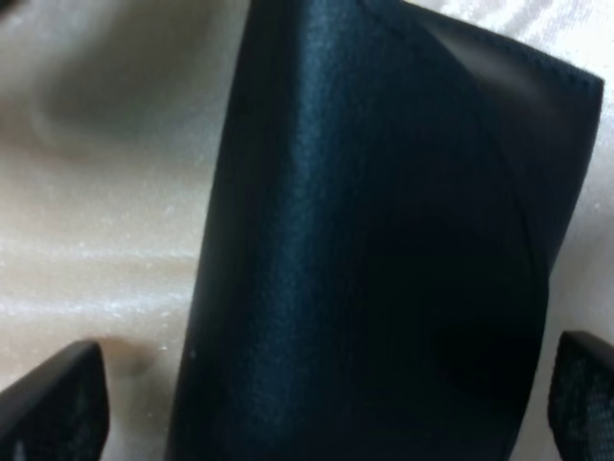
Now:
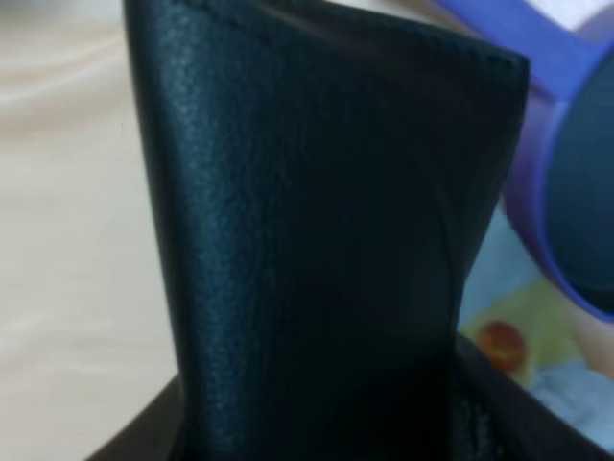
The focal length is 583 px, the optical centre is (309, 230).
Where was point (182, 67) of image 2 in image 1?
moved
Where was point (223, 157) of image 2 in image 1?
moved
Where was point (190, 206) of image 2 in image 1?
moved
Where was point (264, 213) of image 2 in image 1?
moved
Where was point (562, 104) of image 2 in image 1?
out of view
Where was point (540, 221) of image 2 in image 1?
out of view
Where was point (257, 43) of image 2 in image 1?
moved
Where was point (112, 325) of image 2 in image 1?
out of view
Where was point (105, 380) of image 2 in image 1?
out of view
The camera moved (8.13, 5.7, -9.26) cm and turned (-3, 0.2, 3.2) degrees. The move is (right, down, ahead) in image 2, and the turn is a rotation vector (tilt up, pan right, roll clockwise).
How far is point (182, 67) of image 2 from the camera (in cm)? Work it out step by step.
In image 1: it moved, so can't triangulate
Depth ≈ 6.8 cm
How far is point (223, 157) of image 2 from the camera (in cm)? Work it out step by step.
In image 1: it moved, so can't triangulate
Depth ≈ 7.1 cm
